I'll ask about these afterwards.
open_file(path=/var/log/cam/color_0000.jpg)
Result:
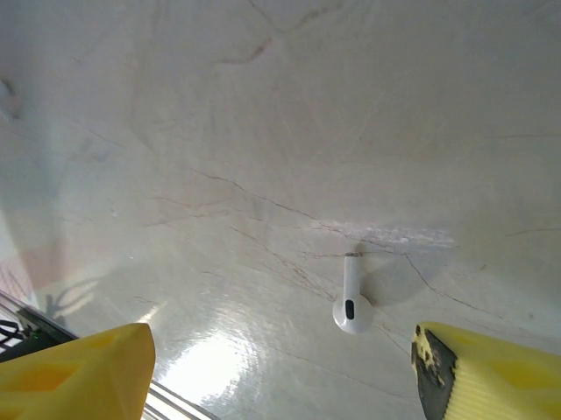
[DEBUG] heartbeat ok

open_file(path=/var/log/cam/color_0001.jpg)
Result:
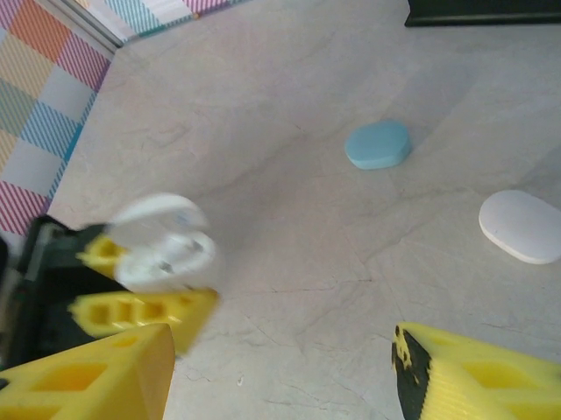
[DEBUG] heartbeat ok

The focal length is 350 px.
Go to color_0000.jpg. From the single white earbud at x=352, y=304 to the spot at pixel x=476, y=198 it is 55 mm.
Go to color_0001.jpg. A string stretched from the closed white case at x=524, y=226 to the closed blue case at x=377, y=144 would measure 136 mm.
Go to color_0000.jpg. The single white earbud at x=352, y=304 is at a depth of 125 mm.
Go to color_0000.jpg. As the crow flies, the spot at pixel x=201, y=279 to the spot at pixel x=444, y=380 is 147 mm.
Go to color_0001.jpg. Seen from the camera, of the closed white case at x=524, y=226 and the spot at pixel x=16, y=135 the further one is the spot at pixel x=16, y=135.
